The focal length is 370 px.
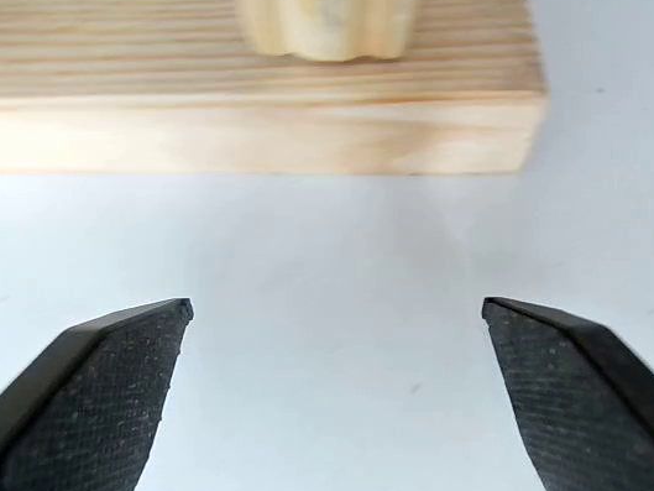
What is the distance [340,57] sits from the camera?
0.384 feet

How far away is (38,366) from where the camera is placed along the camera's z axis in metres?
0.059

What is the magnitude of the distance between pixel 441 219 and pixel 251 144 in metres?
0.067

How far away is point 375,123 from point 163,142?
7.0cm

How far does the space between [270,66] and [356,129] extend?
0.032m

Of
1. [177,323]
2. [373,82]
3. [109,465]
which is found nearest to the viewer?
[109,465]

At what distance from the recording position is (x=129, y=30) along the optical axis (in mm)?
135

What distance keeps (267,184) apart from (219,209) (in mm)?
19

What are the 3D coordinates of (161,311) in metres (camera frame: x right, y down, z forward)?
(-0.037, 0.015, 0.083)

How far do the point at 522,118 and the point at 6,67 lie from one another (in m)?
0.169

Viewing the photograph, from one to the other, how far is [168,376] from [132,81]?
94 mm

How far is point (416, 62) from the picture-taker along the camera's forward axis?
0.116m

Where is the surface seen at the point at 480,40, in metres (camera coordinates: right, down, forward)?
(0.045, -0.060, 0.118)

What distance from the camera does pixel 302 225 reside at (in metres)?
0.125

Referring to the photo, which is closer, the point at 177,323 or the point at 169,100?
the point at 177,323

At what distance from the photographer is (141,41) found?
132mm

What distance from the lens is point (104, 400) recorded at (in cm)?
6.4

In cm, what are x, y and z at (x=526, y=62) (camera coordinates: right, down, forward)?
(5.7, -5.2, 11.4)

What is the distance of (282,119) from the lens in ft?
0.391

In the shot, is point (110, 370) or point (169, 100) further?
point (169, 100)

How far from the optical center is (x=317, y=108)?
0.115 metres

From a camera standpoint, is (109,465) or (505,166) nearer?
(109,465)

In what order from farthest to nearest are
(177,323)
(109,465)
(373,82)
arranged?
(373,82) → (177,323) → (109,465)
